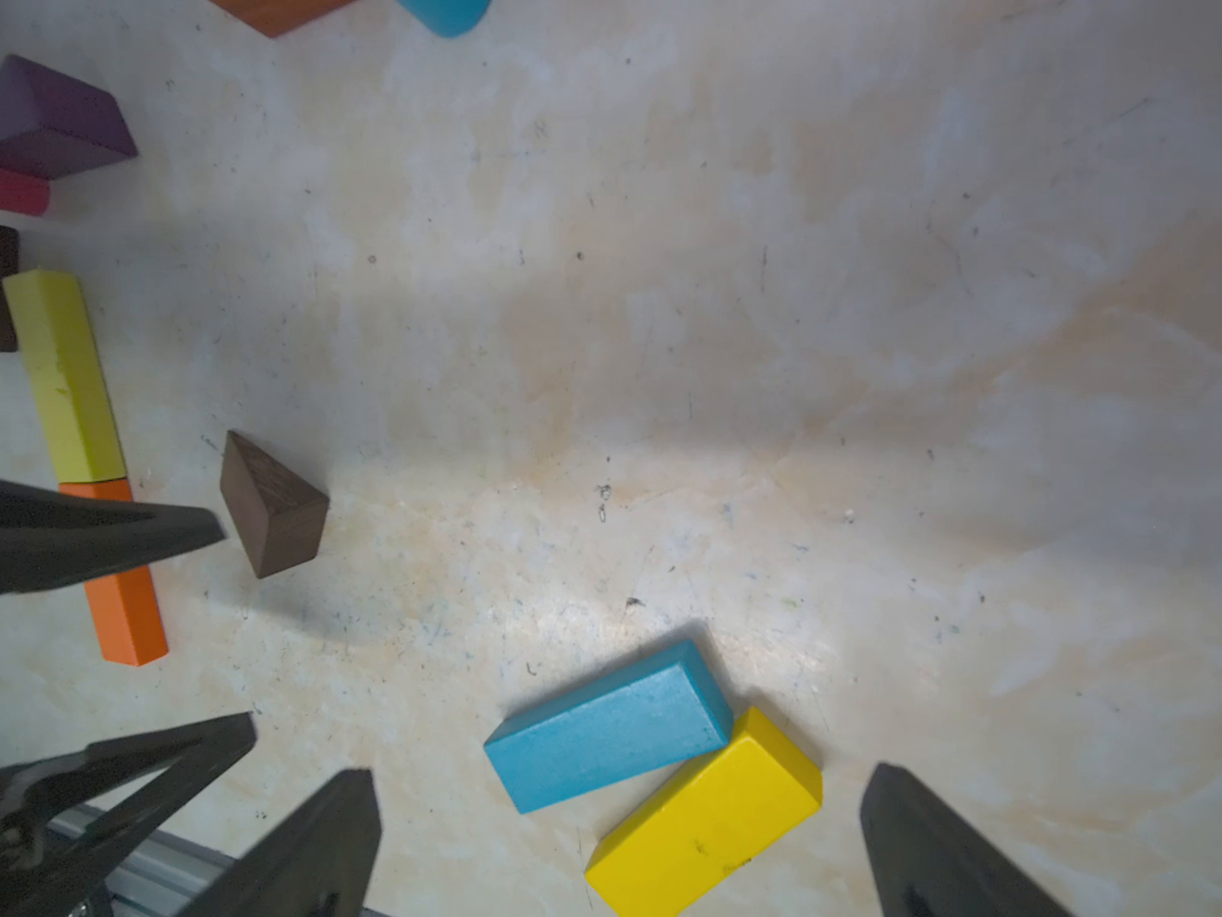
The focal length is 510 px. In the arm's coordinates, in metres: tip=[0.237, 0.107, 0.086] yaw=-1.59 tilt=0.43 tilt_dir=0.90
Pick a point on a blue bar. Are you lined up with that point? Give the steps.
Blue bar: pixel (608, 730)
Spot straight below the gripper: (709, 609)
Offset right in the image ≈ -0.030 m
Offset up in the image ≈ -0.039 m
Image right, in the arm's axes = (cos(yaw), sin(yaw)) = (cos(-1.59), sin(-1.59)) = (-0.019, -1.000)
Image up, in the arm's axes = (-sin(yaw), cos(yaw)) = (1.000, -0.019)
Move = offset right × image right + offset up × image up = -0.030 × (-0.019, -1.000) + (-0.039) × (1.000, -0.019) = (-0.038, 0.031) m
Goal = tip + move = (0.237, 0.107) + (-0.038, 0.031) = (0.199, 0.138) m
Distance to move = √((-0.038)² + 0.031²) = 0.049 m
Lined up (within 0.02 m)? 0.049 ≥ 0.02, so no
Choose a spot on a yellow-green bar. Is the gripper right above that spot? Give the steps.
Yellow-green bar: pixel (65, 374)
Spot straight below the gripper: (709, 609)
Offset right in the image ≈ -0.294 m
Offset up in the image ≈ 0.067 m
Image right, in the arm's axes = (cos(yaw), sin(yaw)) = (cos(-1.59), sin(-1.59)) = (-0.019, -1.000)
Image up, in the arm's axes = (-sin(yaw), cos(yaw)) = (1.000, -0.019)
Move = offset right × image right + offset up × image up = -0.294 × (-0.019, -1.000) + 0.067 × (1.000, -0.019) = (0.073, 0.293) m
Goal = tip + move = (0.237, 0.107) + (0.073, 0.293) = (0.310, 0.400) m
Distance to move = √(0.073² + 0.293²) = 0.302 m
Lined up (within 0.02 m)? 0.302 ≥ 0.02, so no
